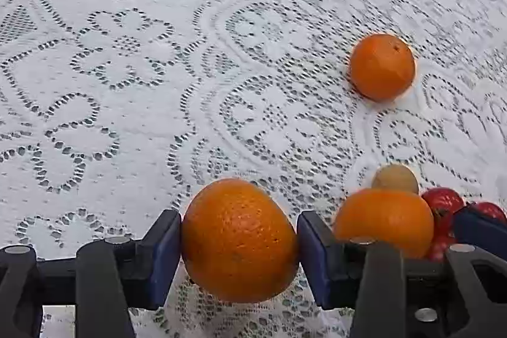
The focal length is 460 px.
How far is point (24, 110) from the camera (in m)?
0.210
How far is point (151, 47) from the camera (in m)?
0.265
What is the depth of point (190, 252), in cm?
13.9
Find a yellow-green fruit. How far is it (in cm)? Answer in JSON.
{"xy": [390, 175], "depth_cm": 23.4}
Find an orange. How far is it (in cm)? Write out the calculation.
Location: (236, 236)
Endpoints: (239, 179), (239, 302)
Size in pixels = 302 - 179 = 123 px
Real size ≈ 3.9 cm
Distance from the camera = focal length · real size / size in pixels = 460 · 3.9 / 123 = 14.6 cm
